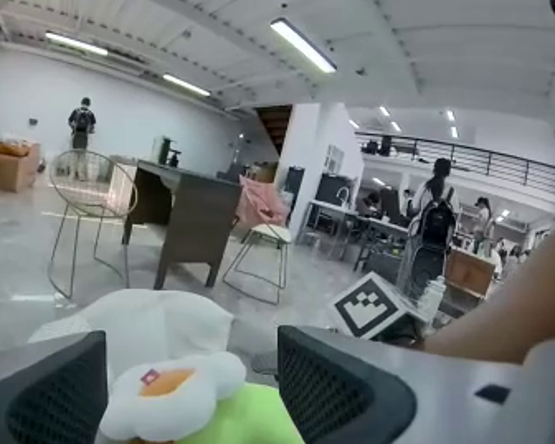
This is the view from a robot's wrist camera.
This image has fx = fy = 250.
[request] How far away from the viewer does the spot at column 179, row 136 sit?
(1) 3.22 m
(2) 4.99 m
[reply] 2
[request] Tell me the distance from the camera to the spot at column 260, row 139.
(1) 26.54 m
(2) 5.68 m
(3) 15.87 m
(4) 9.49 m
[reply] 2
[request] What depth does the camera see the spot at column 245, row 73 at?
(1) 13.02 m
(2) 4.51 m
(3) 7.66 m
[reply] 2
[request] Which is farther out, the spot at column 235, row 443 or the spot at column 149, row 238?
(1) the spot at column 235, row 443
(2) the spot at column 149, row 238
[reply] 2
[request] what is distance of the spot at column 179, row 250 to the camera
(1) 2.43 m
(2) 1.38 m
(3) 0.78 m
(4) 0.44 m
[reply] 2
